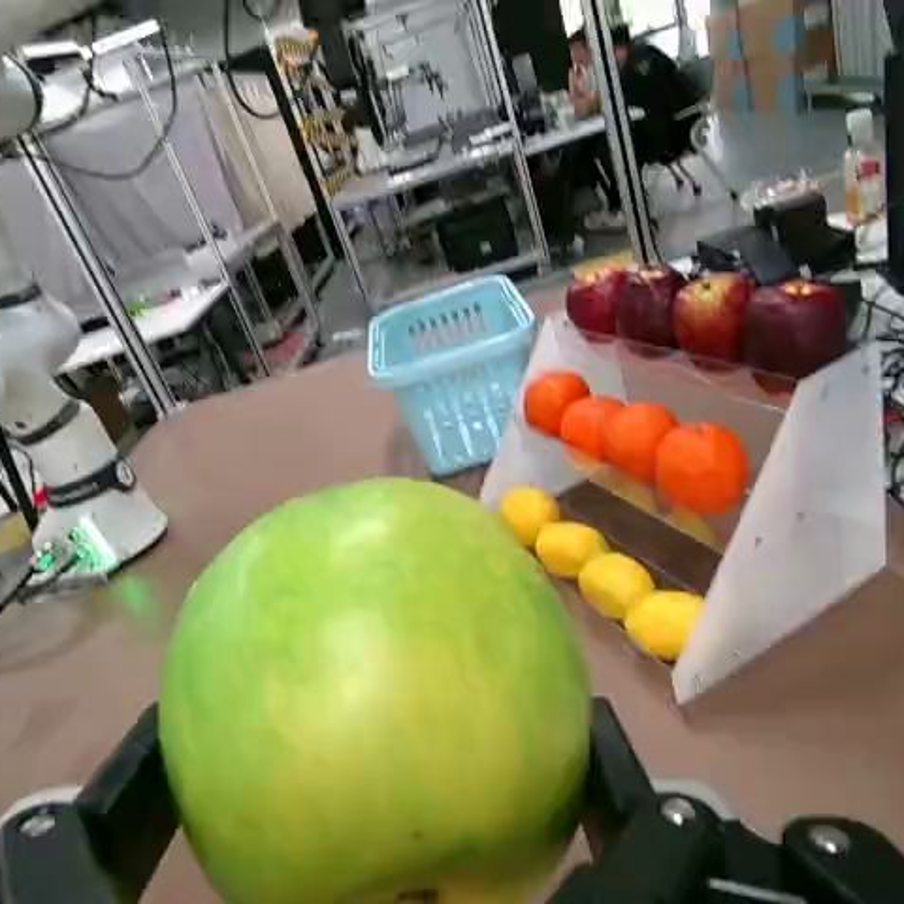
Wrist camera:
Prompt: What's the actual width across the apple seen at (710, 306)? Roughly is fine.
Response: 6 cm

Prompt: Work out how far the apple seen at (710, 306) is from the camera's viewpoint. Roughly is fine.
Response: 60 cm

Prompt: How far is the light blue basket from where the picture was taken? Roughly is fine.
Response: 91 cm

